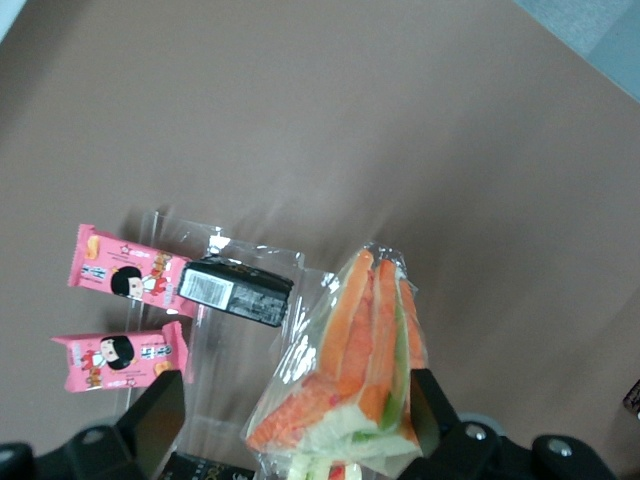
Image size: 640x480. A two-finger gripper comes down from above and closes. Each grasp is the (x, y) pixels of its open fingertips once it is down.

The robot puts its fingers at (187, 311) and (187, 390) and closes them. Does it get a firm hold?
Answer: No

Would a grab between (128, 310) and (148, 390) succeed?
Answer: Yes

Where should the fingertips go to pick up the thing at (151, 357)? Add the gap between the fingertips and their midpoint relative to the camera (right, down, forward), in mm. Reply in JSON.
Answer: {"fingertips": [[126, 309], [138, 390]], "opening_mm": 82, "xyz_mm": [-186, 107, 372]}

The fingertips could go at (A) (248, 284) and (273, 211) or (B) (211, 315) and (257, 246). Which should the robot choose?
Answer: B

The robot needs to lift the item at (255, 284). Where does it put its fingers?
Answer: [[232, 320], [251, 247]]

